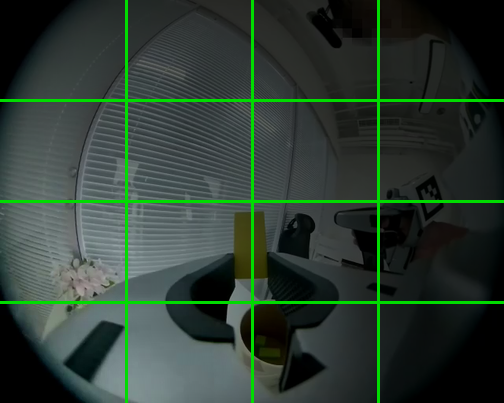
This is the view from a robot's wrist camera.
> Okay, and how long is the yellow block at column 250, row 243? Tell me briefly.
It measures roughly 6.4 cm.
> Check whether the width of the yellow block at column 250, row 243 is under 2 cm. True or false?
False.
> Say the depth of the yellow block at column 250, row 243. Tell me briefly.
About 10.8 cm from the camera.
